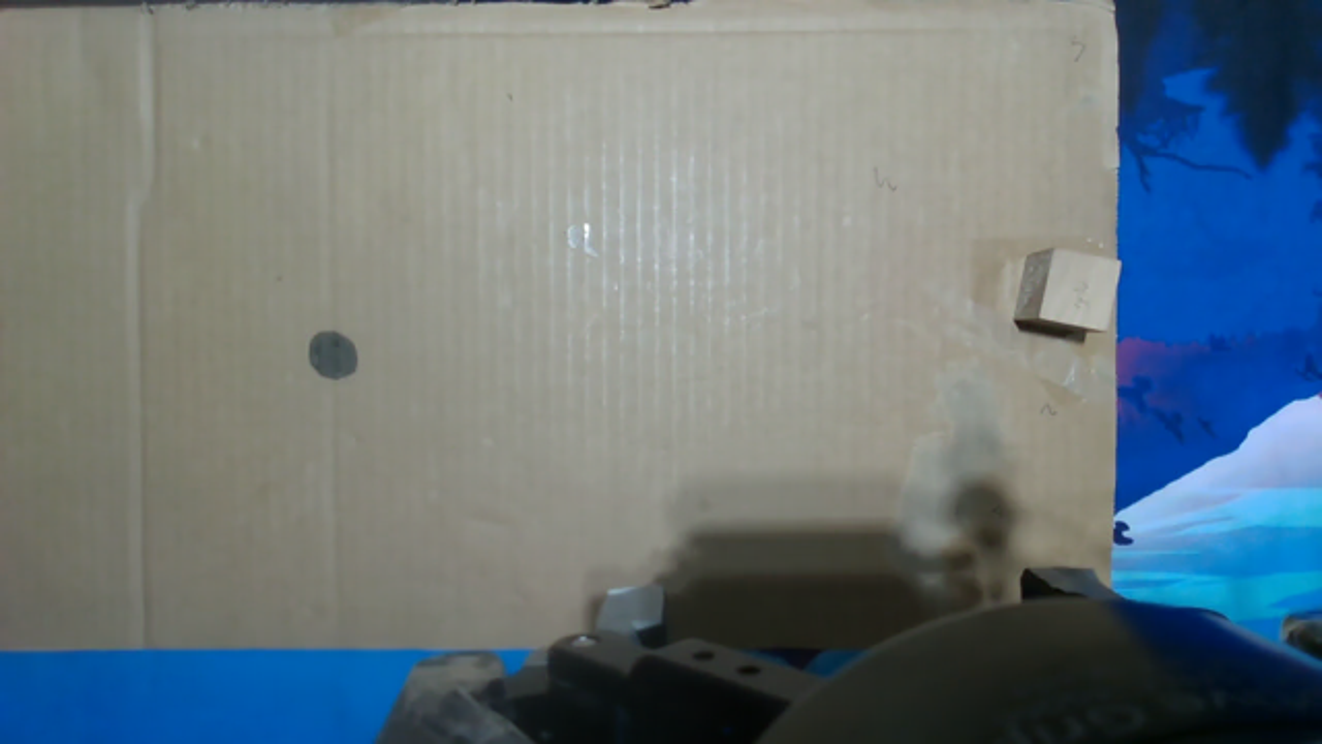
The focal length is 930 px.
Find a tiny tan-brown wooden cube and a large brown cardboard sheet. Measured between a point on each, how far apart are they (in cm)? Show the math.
Tiny tan-brown wooden cube: pixel (1071, 280), depth ≈ 38.6 cm
Large brown cardboard sheet: pixel (653, 228), depth ≈ 41.8 cm
Offset across the image ≈ 17.5 cm
Depth offset = 41.8 - 38.6 = 3.2 cm
Total distance = √(offset across the image² + depth offset²) = √(17.5² + 3.2²) = 17.8 cm
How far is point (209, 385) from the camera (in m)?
0.420
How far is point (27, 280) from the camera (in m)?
0.418
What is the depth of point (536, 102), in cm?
41.7
